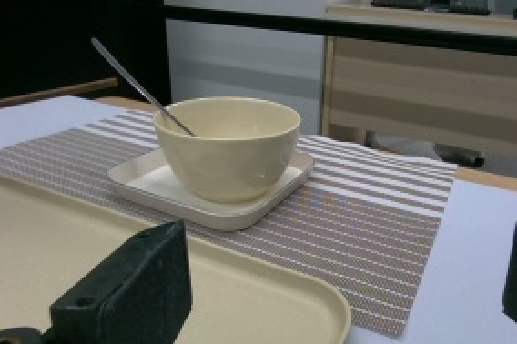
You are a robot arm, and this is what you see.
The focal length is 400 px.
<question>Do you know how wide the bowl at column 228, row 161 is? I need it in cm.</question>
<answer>10.1 cm.</answer>
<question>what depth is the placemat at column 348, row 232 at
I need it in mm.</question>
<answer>312 mm.</answer>
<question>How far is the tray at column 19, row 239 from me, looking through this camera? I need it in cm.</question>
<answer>27.2 cm.</answer>
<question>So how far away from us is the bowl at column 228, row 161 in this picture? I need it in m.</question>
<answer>0.293 m.</answer>
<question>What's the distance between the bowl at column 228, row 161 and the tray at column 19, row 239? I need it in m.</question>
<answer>0.154 m.</answer>
